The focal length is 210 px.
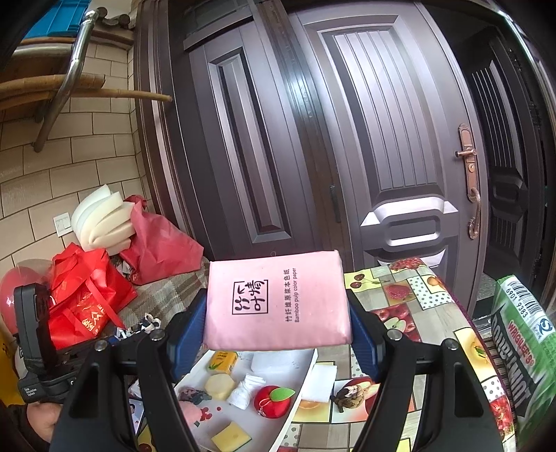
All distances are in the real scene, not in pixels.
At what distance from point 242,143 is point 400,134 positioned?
729 mm

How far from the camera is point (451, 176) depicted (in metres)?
0.70

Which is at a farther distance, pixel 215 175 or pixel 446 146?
pixel 215 175

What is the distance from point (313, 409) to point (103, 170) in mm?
1214

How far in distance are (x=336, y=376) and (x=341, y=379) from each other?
14mm

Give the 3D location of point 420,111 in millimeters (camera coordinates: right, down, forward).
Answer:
(632, -539, 659)

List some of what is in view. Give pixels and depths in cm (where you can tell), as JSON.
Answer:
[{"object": "apple plush", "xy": [273, 400], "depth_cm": 29.3}, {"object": "sponge", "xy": [231, 436]}, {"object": "pink tissue pack", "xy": [278, 303], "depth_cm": 9.8}]

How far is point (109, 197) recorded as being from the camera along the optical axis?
0.58 metres

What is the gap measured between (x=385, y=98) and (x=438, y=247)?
2.393 ft

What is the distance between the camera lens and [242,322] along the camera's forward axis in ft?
0.32

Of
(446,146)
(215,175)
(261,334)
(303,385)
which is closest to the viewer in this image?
(261,334)

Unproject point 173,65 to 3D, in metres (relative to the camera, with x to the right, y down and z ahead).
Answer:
(-0.525, -0.871, 0.745)

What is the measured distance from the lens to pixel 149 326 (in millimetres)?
202

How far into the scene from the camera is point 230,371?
0.41 meters

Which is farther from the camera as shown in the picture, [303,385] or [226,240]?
[226,240]

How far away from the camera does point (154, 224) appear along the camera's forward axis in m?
0.72

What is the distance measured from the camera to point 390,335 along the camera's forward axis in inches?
2.79

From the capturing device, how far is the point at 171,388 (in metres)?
0.05
